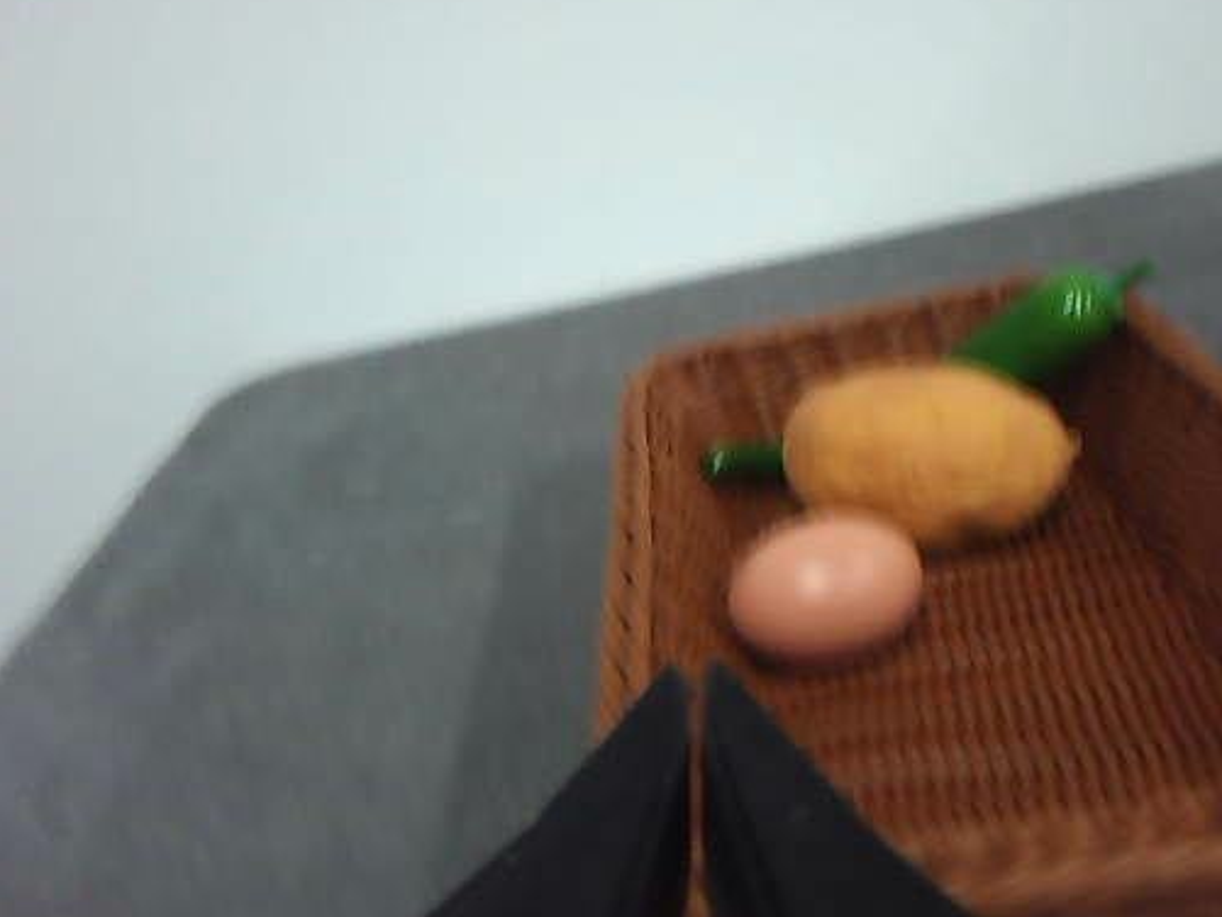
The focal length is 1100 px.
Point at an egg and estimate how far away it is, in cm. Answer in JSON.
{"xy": [825, 584], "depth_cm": 32.1}
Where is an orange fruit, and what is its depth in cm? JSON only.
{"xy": [928, 447], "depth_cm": 34.8}
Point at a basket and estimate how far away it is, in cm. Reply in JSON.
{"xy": [1167, 579], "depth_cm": 34.1}
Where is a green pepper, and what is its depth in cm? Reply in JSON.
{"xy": [1059, 320], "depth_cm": 39.6}
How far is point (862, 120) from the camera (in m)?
0.699
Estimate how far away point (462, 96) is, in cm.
66.8
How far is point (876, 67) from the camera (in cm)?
68.6
